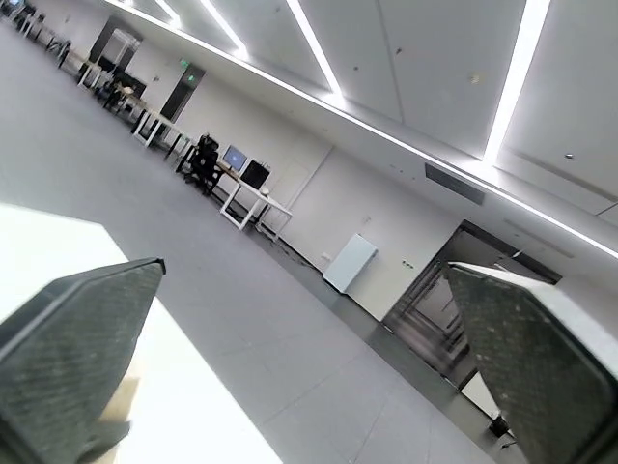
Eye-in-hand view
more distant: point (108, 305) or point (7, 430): point (108, 305)
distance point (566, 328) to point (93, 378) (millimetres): 100
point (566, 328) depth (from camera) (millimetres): 54
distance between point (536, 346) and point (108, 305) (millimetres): 96
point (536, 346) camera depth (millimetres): 60
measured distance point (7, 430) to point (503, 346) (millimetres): 99
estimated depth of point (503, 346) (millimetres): 70
